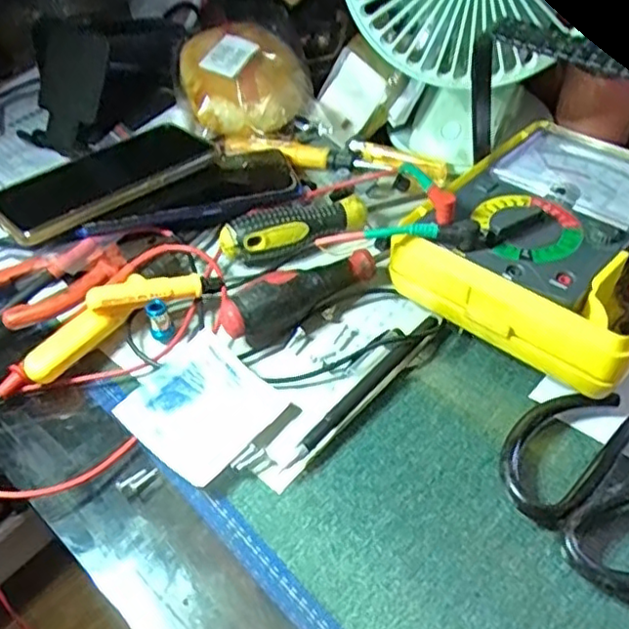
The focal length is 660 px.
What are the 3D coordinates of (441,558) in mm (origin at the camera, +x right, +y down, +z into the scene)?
(60, 115, 312)

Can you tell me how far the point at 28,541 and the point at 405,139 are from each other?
2.175 ft

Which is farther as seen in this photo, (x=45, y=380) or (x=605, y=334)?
(x=45, y=380)

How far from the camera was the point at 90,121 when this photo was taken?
500 mm

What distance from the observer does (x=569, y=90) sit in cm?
51.9

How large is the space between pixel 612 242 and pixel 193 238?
270 mm

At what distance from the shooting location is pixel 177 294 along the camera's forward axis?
1.330 feet

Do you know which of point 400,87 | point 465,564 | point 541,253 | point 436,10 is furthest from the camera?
point 400,87

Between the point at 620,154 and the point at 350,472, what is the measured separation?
0.928 ft

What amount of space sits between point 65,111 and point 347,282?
0.258 meters

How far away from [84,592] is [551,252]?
919mm

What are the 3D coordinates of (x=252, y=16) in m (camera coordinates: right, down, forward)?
(-0.054, -0.260, 0.576)

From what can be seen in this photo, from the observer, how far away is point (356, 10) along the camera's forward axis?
0.405 meters

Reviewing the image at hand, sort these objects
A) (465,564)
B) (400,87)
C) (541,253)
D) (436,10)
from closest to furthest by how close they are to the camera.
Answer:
(465,564) < (541,253) < (436,10) < (400,87)

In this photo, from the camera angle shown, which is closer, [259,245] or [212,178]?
[259,245]

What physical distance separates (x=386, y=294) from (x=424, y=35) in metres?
0.165

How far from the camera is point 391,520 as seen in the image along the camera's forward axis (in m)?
0.327

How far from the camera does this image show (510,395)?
376mm

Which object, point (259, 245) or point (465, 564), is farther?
point (259, 245)

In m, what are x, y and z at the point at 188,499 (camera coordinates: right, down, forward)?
(-0.064, 0.094, 0.334)

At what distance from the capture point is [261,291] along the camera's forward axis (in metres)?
0.387

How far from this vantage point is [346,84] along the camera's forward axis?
0.480 m

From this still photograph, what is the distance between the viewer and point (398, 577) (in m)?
0.307
